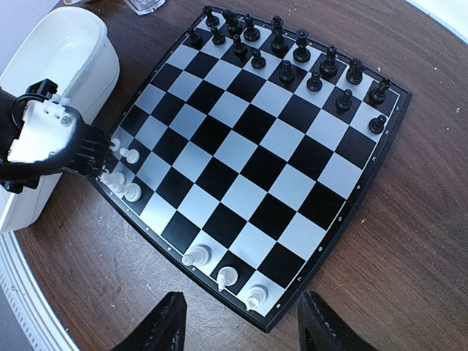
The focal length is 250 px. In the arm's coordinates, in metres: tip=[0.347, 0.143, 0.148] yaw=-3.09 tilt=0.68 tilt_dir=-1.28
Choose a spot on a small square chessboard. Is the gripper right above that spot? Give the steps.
Small square chessboard: pixel (254, 171)
Going straight down, the gripper lands at: (267, 267)
Error right in the picture ≈ -0.009 m
Error up in the picture ≈ 0.088 m
Picture right, in the arm's axes = (cos(yaw), sin(yaw)) = (cos(-3.09), sin(-3.09)) = (-0.999, -0.052)
Picture up, in the arm's axes = (-sin(yaw), cos(yaw)) = (0.052, -0.999)
Move = error right · picture right + error up · picture up = -0.009 · (-0.999, -0.052) + 0.088 · (0.052, -0.999) = (0.014, -0.087) m
Target = tip + move = (0.347, 0.143) + (0.014, -0.087) = (0.361, 0.056) m
Distance to move = √(0.014² + (-0.087)²) = 0.088 m
Lined up (within 0.02 m)? 0.088 ≥ 0.02, so no
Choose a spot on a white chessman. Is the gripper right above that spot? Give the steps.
White chessman: pixel (132, 155)
Going straight down, the gripper lands at: (267, 267)
Error right in the picture ≈ -0.139 m
Error up in the picture ≈ 0.112 m
Picture right, in the arm's axes = (cos(yaw), sin(yaw)) = (cos(-3.09), sin(-3.09)) = (-0.999, -0.052)
Picture up, in the arm's axes = (-sin(yaw), cos(yaw)) = (0.052, -0.999)
Move = error right · picture right + error up · picture up = -0.139 · (-0.999, -0.052) + 0.112 · (0.052, -0.999) = (0.145, -0.105) m
Target = tip + move = (0.347, 0.143) + (0.145, -0.105) = (0.492, 0.038) m
Distance to move = √(0.145² + (-0.105)²) = 0.179 m
Lined up (within 0.02 m)? 0.179 ≥ 0.02, so no
